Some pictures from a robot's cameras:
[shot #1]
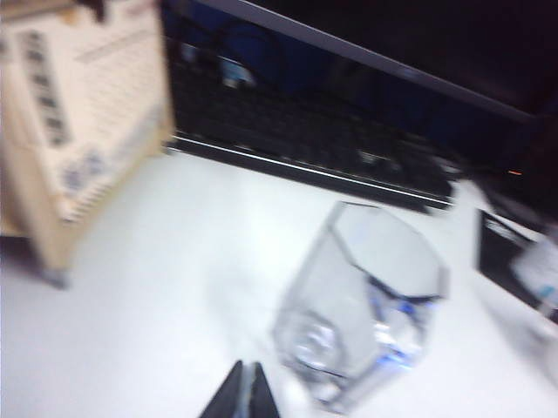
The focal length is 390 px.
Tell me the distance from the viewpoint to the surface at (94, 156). ~26.3 centimetres
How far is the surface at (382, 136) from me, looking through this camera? ~56.1 centimetres
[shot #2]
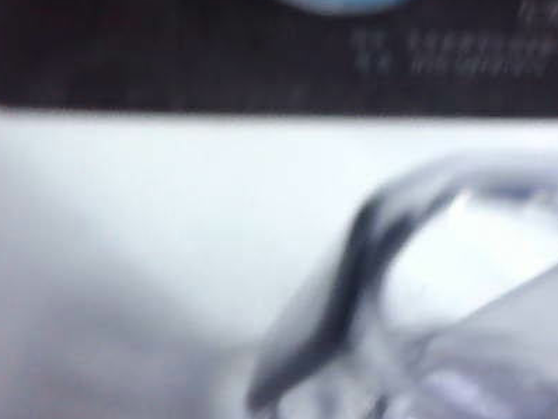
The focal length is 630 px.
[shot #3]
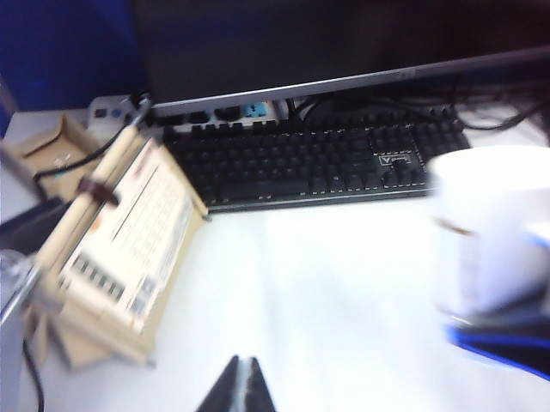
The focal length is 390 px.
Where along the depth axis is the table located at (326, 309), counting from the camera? ~44.0 centimetres
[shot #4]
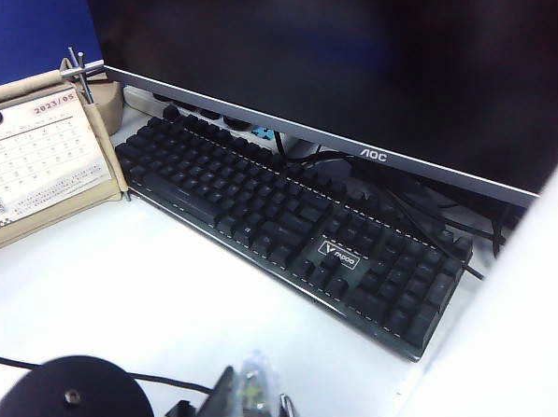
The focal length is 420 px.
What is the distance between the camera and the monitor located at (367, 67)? ~35.2 centimetres
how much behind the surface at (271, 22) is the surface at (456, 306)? ~9.1 centimetres
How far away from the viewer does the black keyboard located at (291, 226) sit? ~46.0 centimetres
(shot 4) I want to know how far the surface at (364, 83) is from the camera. ~36.1 centimetres
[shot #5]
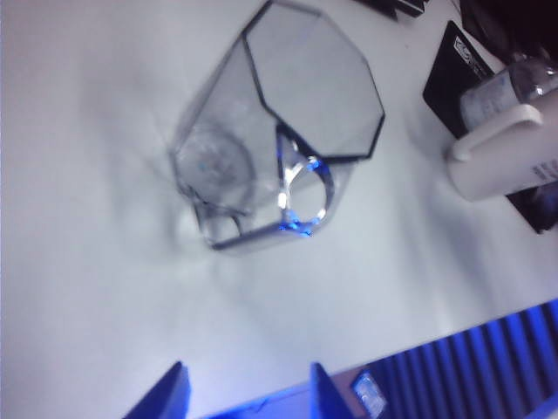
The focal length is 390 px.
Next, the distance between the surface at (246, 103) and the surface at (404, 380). ~117.2 centimetres
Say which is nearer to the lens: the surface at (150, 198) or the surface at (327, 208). The surface at (327, 208)
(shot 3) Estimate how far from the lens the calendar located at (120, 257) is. ~36.0 centimetres
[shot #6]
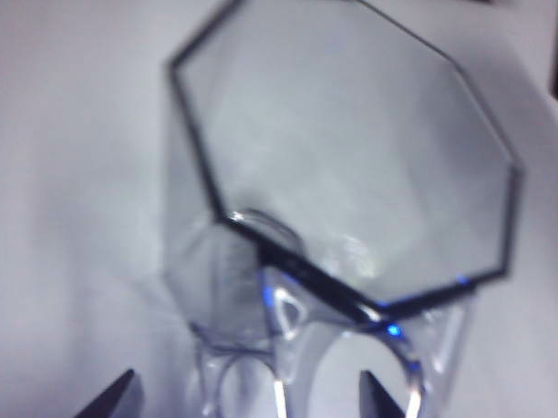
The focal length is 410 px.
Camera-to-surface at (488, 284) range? ~21.5 centimetres
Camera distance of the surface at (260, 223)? ~19.1 centimetres
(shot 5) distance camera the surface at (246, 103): ~16.0 centimetres
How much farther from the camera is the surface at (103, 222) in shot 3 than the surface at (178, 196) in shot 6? 15.7 centimetres
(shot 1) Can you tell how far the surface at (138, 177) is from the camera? ~35.4 centimetres
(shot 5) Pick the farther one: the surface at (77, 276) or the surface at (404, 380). The surface at (404, 380)
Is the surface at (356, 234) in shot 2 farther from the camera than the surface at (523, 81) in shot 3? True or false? False
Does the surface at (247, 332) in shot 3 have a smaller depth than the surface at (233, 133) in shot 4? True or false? True
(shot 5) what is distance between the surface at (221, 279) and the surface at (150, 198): ~6.2 centimetres
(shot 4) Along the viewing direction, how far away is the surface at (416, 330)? ~38.0 centimetres
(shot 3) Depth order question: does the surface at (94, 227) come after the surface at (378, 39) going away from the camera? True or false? False
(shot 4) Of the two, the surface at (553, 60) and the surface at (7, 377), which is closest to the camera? The surface at (553, 60)
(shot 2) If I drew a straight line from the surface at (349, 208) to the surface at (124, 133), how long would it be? ~5.8 centimetres
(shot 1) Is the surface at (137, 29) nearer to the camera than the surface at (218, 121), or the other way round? The surface at (137, 29)
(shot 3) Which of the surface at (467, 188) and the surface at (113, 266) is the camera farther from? The surface at (113, 266)
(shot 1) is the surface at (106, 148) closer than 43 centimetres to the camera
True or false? True
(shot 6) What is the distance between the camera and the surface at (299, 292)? ~7.2 centimetres
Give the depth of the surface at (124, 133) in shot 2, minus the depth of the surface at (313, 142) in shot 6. -7.1 centimetres
